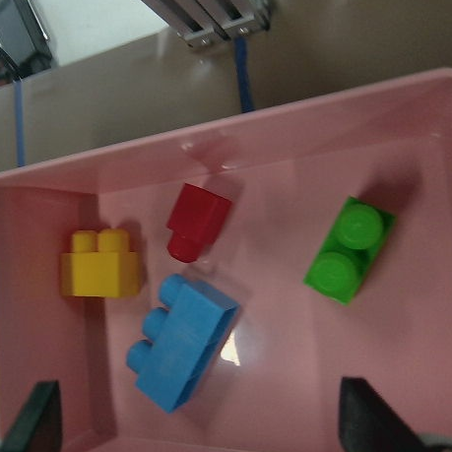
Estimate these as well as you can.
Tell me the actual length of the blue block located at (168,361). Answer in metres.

0.099 m.

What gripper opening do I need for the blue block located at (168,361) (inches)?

2.3 in.

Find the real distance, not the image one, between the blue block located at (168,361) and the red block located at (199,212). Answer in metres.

0.117 m.

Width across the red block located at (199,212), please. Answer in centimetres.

4.1 cm.

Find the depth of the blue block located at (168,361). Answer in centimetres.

34.9 cm.

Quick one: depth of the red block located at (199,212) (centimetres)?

35.1 cm.

